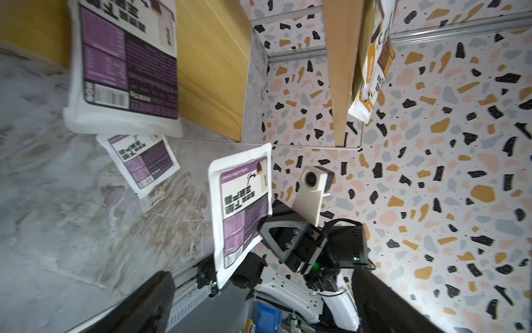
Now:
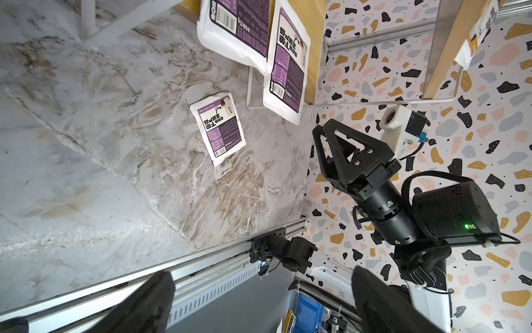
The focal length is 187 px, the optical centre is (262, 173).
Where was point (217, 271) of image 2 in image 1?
hidden
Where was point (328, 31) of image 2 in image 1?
[267, 42]
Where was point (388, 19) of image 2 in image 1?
[318, 37]
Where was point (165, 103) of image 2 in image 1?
[55, 137]
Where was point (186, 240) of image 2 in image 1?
[107, 291]
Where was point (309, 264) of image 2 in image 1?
[259, 280]
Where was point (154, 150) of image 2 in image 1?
[43, 197]
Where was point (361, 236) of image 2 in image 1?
hidden
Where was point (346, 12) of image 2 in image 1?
[281, 27]
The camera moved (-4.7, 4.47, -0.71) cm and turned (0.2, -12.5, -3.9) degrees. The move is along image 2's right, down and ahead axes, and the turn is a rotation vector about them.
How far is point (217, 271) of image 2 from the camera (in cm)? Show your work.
Same point in image 1: hidden, so can't triangulate
Estimated depth ~ 44.0 cm
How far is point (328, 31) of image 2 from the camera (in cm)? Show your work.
Same point in image 1: (267, 42)
Lens distortion: small, but non-square pixels can throw off triangulation
Estimated depth ~ 76.5 cm
